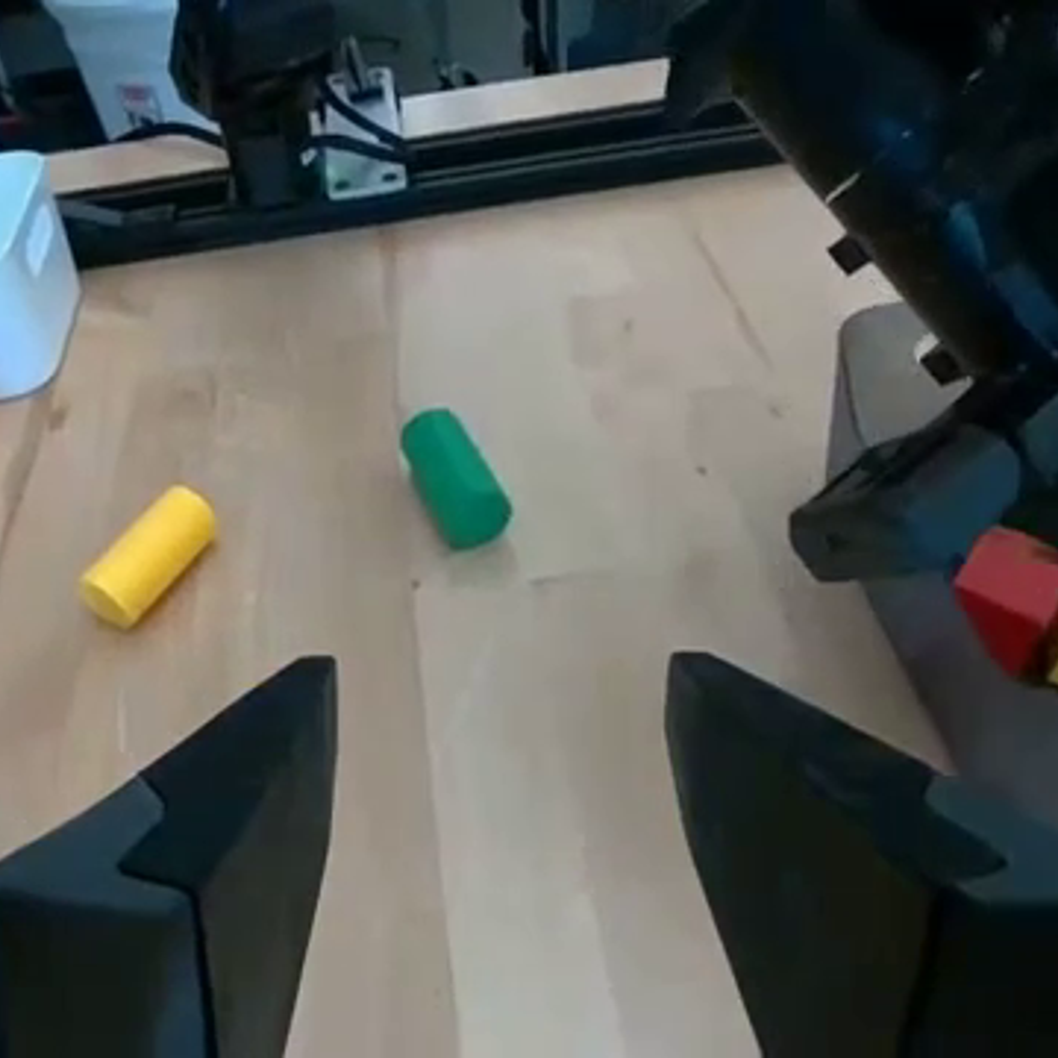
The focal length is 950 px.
If a cloth were dragged sideways across the view toward the left, which would be the final one it met, the green cylinder near (451, 480) or the yellow cylinder near (148, 553)? Return JSON. -> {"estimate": "the yellow cylinder"}
Suppose the image is cut in two down the middle and only the left piece is saved. Is the yellow cylinder near (148, 553) in the saved piece? Return JSON. -> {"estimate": "yes"}
